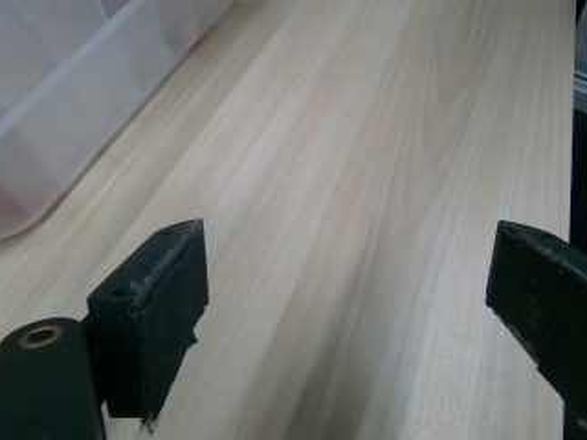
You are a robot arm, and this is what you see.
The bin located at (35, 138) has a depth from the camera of 132 millimetres.
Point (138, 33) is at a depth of 156 millimetres.
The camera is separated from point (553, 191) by 183 millimetres.
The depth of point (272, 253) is 160 millimetres.
